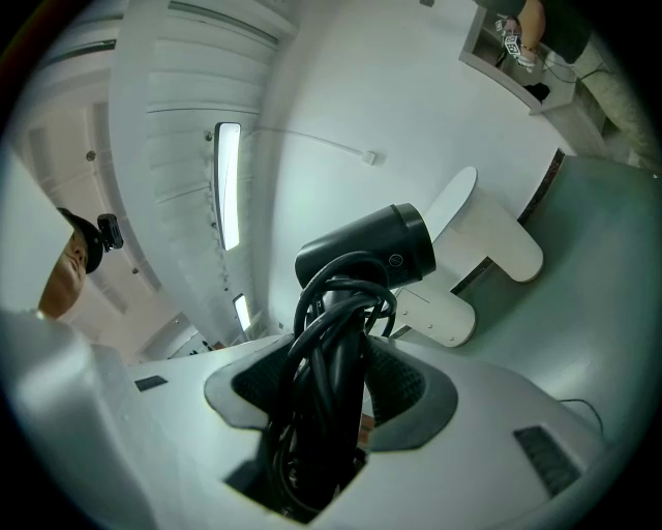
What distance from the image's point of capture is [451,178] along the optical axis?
876mm

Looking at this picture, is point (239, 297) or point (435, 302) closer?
point (435, 302)

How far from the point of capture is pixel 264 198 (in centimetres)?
177.0

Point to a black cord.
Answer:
(331, 311)

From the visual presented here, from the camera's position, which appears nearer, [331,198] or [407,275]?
[407,275]

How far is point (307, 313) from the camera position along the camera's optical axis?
10.7 cm

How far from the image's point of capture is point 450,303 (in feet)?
3.044

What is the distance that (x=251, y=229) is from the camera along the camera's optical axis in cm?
219.9

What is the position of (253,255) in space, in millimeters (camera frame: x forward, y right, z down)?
(2541, -1318, -117)

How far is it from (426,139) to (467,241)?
85.3cm

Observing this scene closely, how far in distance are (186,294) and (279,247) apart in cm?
142.6

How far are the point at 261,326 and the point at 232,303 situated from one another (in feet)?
6.381

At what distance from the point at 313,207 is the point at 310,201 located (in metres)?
0.070

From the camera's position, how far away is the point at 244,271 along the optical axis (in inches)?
102.60

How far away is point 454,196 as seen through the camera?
2.215 feet

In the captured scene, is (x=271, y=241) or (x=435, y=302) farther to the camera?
(x=271, y=241)

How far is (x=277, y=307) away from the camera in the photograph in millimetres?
3213

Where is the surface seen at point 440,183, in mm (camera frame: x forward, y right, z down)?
(936, 808, -575)
